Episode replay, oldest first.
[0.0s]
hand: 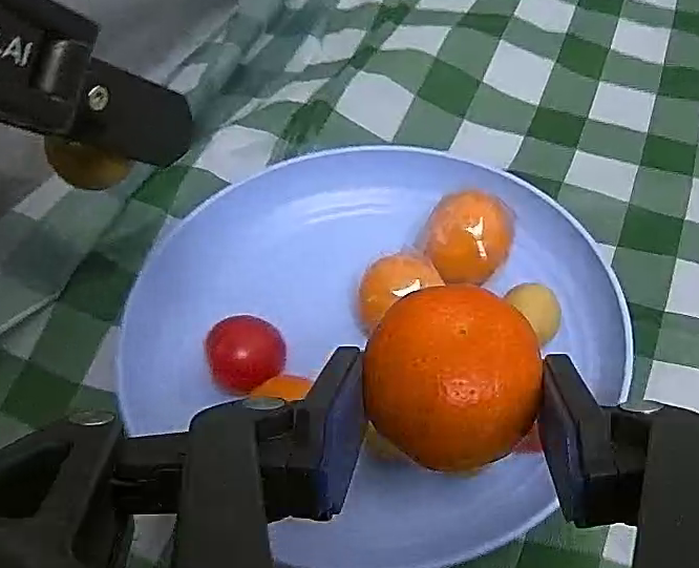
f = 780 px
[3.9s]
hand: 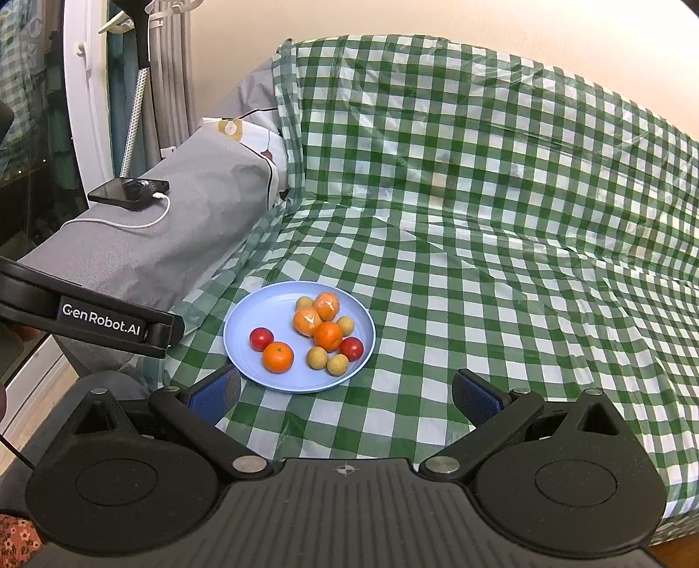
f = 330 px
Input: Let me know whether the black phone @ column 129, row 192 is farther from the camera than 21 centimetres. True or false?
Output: True
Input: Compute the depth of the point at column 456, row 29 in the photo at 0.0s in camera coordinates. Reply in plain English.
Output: Close to 42.6 centimetres.
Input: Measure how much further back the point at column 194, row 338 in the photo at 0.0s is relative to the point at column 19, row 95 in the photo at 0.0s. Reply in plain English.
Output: I'd say 20.6 centimetres.
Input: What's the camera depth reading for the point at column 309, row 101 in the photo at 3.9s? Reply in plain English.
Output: 67.7 centimetres from the camera.
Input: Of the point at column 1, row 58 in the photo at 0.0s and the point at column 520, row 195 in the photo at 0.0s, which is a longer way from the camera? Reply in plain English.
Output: The point at column 520, row 195 in the photo at 0.0s is farther.
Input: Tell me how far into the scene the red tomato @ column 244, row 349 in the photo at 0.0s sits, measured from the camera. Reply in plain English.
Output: The depth is 29.8 centimetres.
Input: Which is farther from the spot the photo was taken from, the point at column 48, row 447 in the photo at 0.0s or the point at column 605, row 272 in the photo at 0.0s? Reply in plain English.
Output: The point at column 605, row 272 in the photo at 0.0s is farther.
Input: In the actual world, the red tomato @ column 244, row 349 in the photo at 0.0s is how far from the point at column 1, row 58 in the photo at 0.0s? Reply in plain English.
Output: The distance is about 19.7 centimetres.
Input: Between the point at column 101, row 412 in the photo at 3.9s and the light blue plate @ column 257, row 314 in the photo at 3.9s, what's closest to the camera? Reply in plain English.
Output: The point at column 101, row 412 in the photo at 3.9s sits closer.
